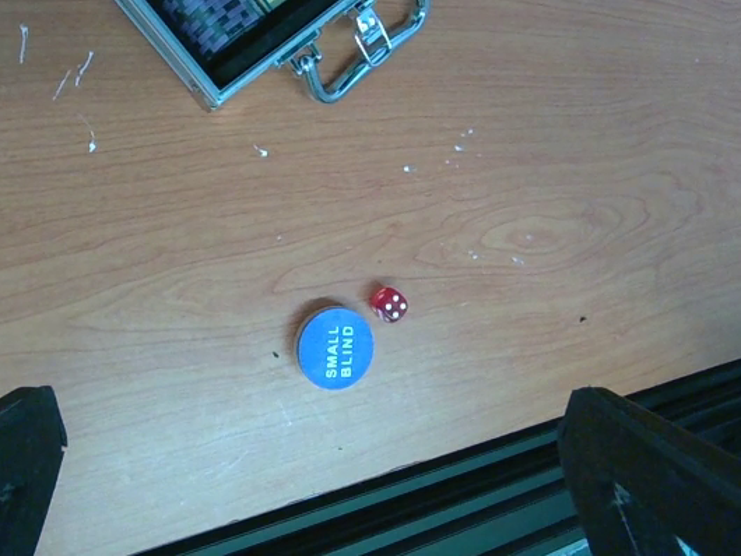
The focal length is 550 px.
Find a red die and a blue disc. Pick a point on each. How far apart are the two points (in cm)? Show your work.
Red die: at (386, 301), depth ≈ 33.1 cm
Blue disc: at (336, 345), depth ≈ 31.5 cm
Offset in the image plane ≈ 3.9 cm
Depth offset = 33.1 - 31.5 = 1.6 cm
Distance = √(offset in the image plane² + depth offset²) = √(3.9² + 1.6²) = 4.2 cm
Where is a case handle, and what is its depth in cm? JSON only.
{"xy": [376, 42], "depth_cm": 32.3}
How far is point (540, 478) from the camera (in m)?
0.382
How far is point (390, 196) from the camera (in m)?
0.342
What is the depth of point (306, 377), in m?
0.321
